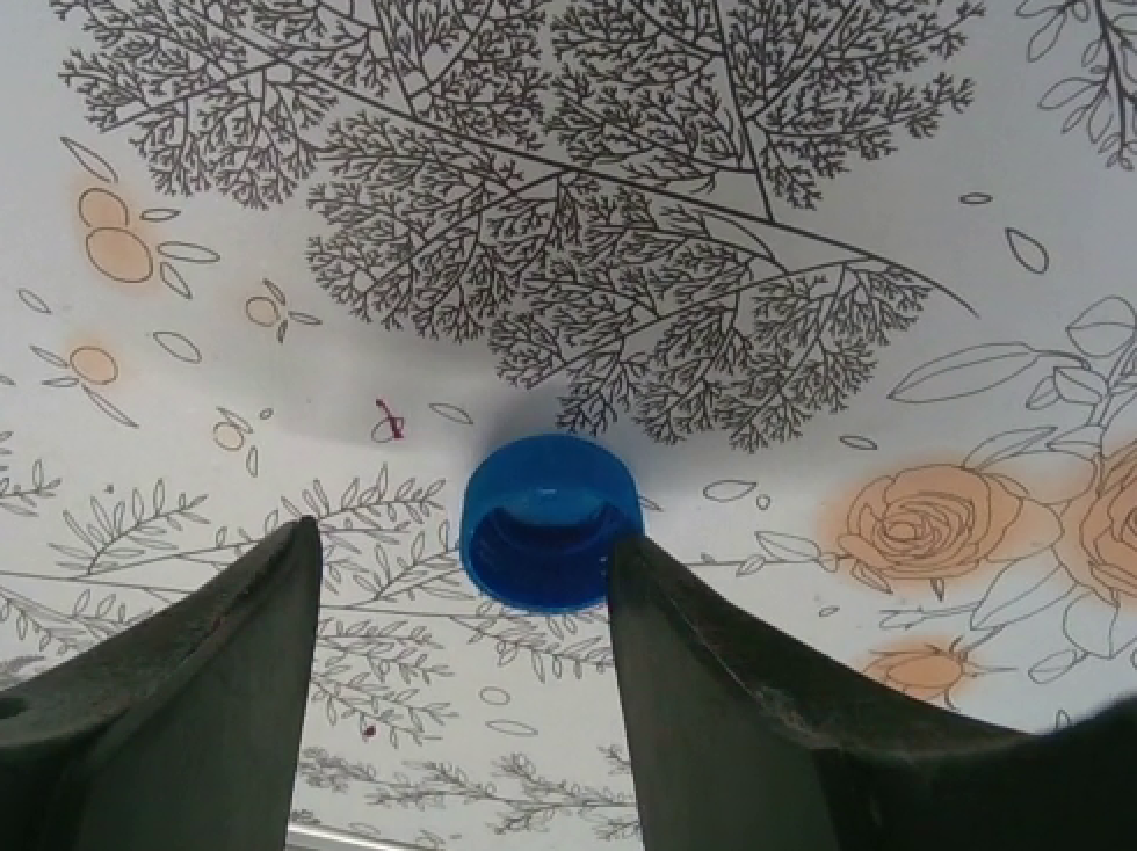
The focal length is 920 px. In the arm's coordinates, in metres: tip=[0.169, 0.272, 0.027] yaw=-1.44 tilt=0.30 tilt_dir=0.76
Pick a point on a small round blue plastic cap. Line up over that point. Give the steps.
Small round blue plastic cap: at (548, 502)
Spot straight below the gripper: (469, 521)
Gap right in the image ≈ 0.012 m
Gap up in the image ≈ -0.001 m
Image right, in the arm's axes = (cos(yaw), sin(yaw)) = (cos(-1.44), sin(-1.44)) = (0.130, -0.991)
Image up, in the arm's axes = (-sin(yaw), cos(yaw)) = (0.991, 0.130)
Move = gap right × image right + gap up × image up = 0.012 × (0.130, -0.991) + (-0.001) × (0.991, 0.130) = (0.001, -0.012) m
Goal = tip + move = (0.169, 0.272) + (0.001, -0.012) = (0.170, 0.260) m
Distance to move = √(0.001² + (-0.012)²) = 0.012 m
Lined up before moving (within 0.02 m)? 0.012 < 0.02, so yes
